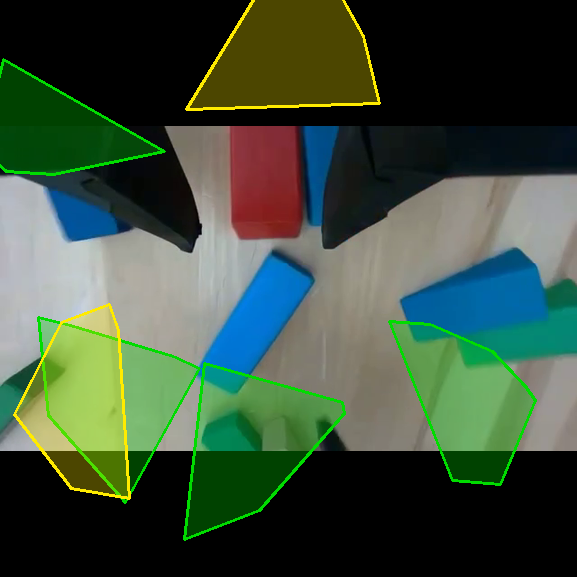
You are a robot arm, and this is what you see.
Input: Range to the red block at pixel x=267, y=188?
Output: about 11.5 cm
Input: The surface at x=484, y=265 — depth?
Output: about 14.8 cm
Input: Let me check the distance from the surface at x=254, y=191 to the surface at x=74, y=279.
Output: about 10.8 cm
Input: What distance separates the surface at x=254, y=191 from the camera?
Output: about 11.5 cm
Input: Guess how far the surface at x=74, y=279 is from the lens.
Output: about 14.9 cm
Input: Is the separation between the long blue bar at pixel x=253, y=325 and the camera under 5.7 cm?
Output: no
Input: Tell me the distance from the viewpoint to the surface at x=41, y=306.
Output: about 15.3 cm
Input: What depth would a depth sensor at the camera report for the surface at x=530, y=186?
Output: about 14.0 cm
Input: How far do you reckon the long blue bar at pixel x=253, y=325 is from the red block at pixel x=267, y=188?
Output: about 6.4 cm
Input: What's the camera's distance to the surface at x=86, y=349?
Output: about 16.1 cm
